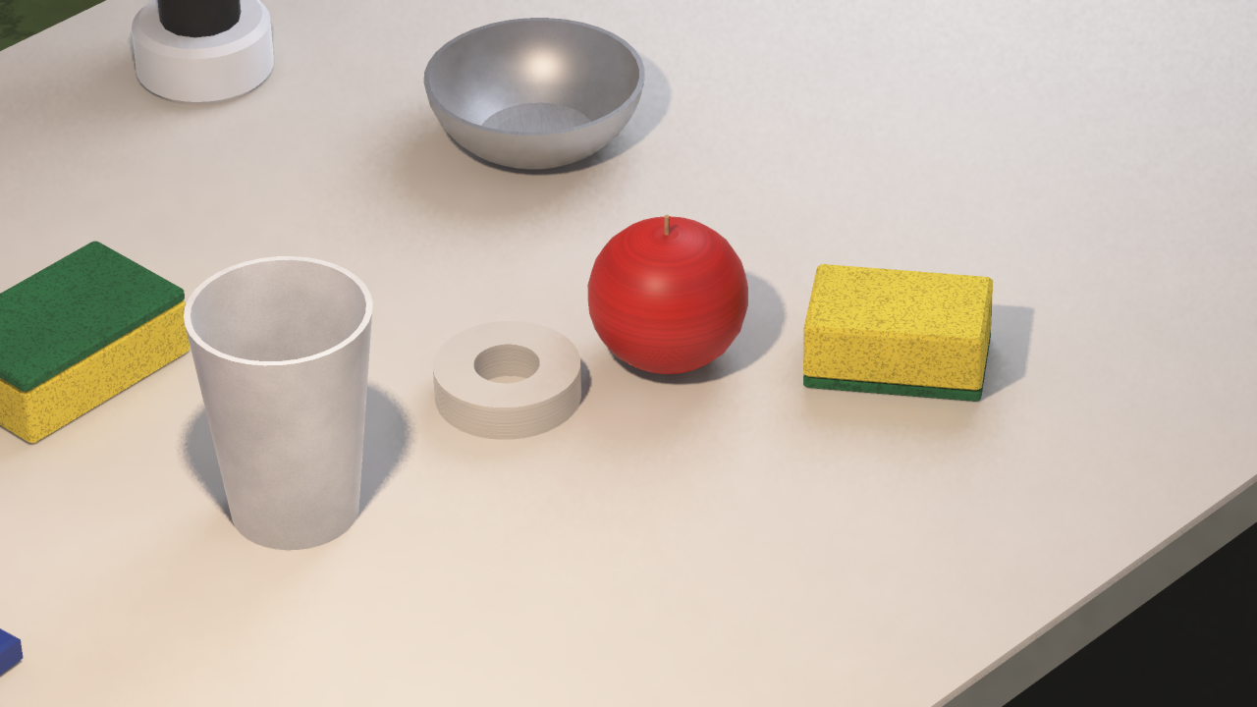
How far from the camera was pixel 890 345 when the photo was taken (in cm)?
192.3

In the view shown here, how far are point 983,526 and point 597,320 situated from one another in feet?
0.715

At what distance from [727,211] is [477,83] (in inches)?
6.56

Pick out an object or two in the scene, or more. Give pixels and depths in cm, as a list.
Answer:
- bowl (534,90): 215.4 cm

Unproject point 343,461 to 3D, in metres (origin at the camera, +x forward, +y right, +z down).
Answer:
(1.831, -0.130, 0.049)

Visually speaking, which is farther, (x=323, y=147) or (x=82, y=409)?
(x=323, y=147)

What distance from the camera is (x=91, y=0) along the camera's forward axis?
3943 millimetres

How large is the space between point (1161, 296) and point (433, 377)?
0.369 metres

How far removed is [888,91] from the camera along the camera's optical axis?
7.096ft

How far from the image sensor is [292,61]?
219.9cm

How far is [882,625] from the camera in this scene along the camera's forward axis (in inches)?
70.90

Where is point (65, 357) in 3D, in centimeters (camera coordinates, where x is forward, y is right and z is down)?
(191.4, -26.9, 0.2)

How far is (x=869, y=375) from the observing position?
1.935 metres

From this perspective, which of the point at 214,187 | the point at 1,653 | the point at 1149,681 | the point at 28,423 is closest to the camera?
the point at 1,653

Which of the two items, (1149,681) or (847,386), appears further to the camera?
(1149,681)

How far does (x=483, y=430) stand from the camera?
1917 millimetres

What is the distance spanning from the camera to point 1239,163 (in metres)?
2.100

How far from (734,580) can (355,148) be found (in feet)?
1.358
